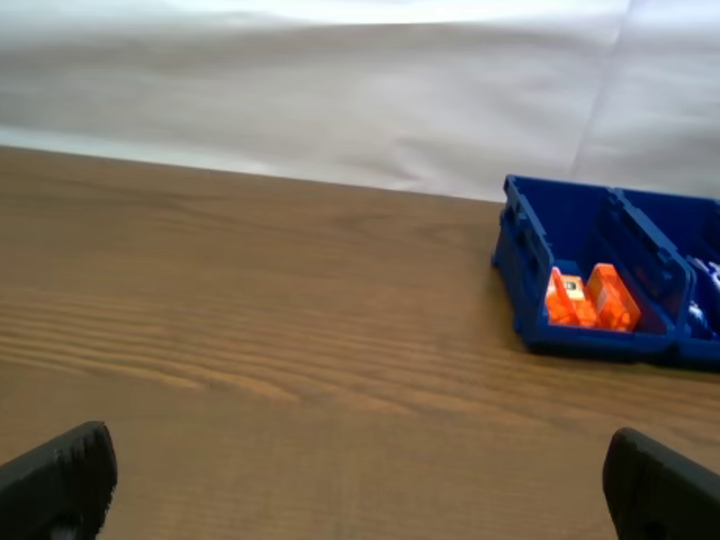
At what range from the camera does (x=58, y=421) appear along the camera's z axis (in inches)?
11.30

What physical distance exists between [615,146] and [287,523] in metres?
0.51

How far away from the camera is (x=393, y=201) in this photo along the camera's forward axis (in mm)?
588

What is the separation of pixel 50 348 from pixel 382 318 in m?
0.23

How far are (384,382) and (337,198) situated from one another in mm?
290

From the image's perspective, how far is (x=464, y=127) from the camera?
555mm

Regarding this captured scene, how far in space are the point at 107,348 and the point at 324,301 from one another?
0.16 metres

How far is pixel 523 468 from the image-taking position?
29.3 cm

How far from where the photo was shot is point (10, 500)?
72 millimetres

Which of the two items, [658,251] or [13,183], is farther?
[13,183]

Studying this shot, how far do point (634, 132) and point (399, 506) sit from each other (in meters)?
0.48

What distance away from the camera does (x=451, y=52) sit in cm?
51.3

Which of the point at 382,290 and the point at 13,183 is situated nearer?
the point at 382,290

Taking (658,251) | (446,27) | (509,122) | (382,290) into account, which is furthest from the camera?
(509,122)

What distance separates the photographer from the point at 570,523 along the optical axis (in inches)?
10.50

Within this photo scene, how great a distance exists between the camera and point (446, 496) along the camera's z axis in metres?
0.27

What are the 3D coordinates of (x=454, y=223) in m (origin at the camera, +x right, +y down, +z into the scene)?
(0.103, -0.051, 0.555)

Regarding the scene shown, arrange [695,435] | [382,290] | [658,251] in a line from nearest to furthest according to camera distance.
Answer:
1. [695,435]
2. [658,251]
3. [382,290]

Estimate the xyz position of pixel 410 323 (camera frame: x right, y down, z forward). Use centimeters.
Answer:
(4.0, 4.2, 39.8)

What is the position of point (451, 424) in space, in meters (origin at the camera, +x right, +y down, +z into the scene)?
(0.057, 0.096, 0.316)

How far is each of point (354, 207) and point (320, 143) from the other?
84mm

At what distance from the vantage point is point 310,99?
548mm

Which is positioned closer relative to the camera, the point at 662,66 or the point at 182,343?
the point at 182,343
